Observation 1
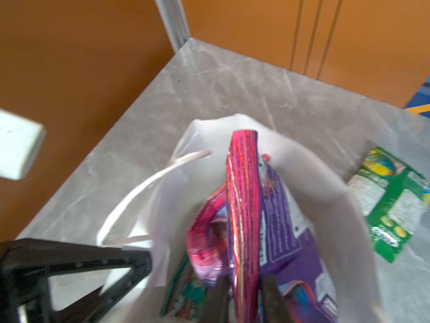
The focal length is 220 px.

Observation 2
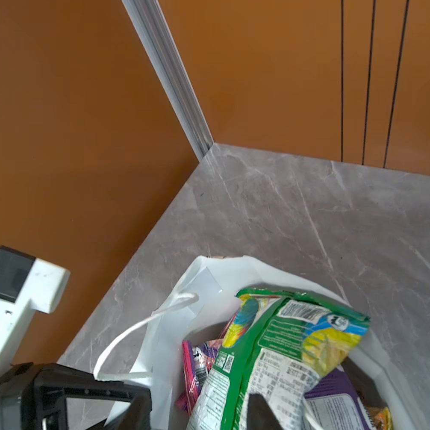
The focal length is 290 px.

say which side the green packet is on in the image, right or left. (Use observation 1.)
Right
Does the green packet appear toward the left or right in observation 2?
Right
